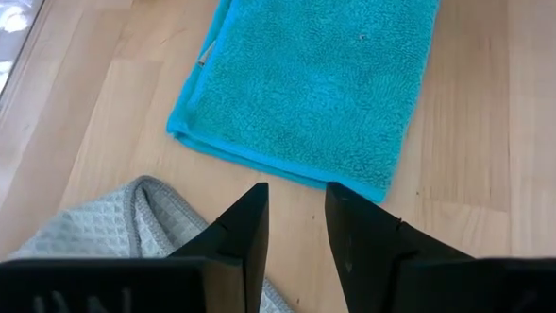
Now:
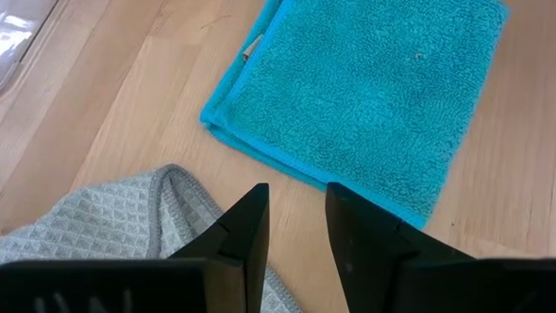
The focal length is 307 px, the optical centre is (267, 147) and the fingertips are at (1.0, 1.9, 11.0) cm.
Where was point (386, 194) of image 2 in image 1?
[342, 172]
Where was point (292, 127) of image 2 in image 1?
[250, 123]
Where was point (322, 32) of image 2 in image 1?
[270, 29]
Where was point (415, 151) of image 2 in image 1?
[366, 127]
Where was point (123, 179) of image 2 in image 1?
[100, 196]
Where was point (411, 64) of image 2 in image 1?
[356, 46]
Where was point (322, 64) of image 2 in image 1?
[273, 59]
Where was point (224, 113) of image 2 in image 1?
[186, 120]
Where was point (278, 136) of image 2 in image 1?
[239, 134]
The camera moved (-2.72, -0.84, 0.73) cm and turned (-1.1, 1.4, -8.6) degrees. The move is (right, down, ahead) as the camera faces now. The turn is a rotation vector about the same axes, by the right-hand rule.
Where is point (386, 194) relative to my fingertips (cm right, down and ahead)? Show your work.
In image 1: (342, 172)
Lens distortion: small
Corrected for the turn = (342, 172) rotated by (1.1, -1.4, 8.6) degrees = (330, 176)
Parallax in x = 330 − 386 = -56 px
Pixels from centre = 330 − 267 = 63 px
Depth = (focal length × move right − pixels from centre × move ahead) ÷ parallax = (307 × (-2.72) − 63 × 0.73) ÷ (-56) = (-835.04 − 45.99) ÷ (-56) = -881.03 ÷ (-56) = 15.7 cm
Right of the camera = (x − centre x) × depth ÷ focal length = (386 − 267) × 15.7 ÷ 307 = 6.1 cm
Down from the camera = (y − centre y) × depth ÷ focal length = (194 − 147) × 15.7 ÷ 307 = 2.4 cm
From the fingertips = (right, down, depth) − fingertips = (6.1, 2.4, 15.7) − (1.0, 1.9, 11.0) = (5.1, 0.5, 4.7) cm
Between the fingers? no
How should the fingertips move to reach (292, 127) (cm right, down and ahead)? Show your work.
In image 1: (250, 123)
Lens distortion: small
Corrected for the turn = (250, 123) rotated by (1.1, -1.4, 8.6) degrees = (247, 114)
Parallax in x = 247 − 292 = -45 px
Pixels from centre = 247 − 267 = -20 px
Depth = (focal length × move right − pixels from centre × move ahead) ÷ parallax = (307 × (-2.72) − (-20) × 0.73) ÷ (-45) = (-835.04 − (-14.6)) ÷ (-45) = -820.44 ÷ (-45) = 18.2 cm
Right of the camera = (x − centre x) × depth ÷ focal length = (292 − 267) × 18.2 ÷ 307 = 1.5 cm
Down from the camera = (y − centre y) × depth ÷ focal length = (127 − 147) × 18.2 ÷ 307 = -1.2 cm
From the fingertips = (right, down, depth) − fingertips = (1.5, -1.2, 18.2) − (1.0, 1.9, 11.0) = (0.5, -3.1, 7.2) cm
Between the fingers? no
